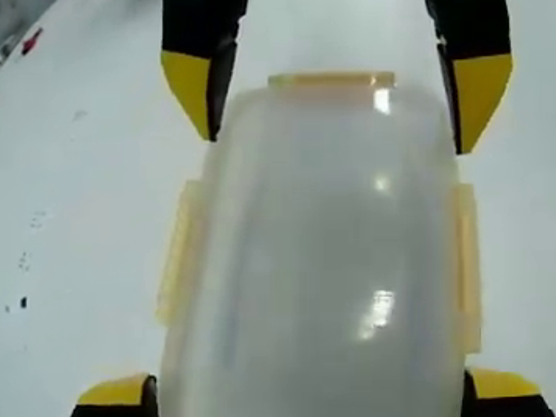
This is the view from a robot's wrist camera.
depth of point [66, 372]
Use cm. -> The range from the camera to point [66, 372] is 19.1 centimetres.
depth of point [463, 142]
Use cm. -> The range from the camera to point [463, 142] is 11.7 centimetres.
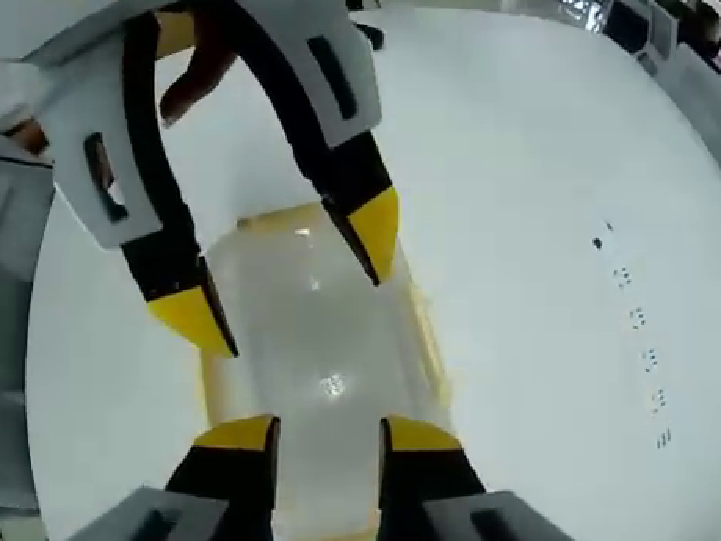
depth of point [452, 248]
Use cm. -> The range from the camera to point [452, 248] is 25.4 centimetres.
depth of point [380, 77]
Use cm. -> The range from the camera to point [380, 77] is 34.8 centimetres.
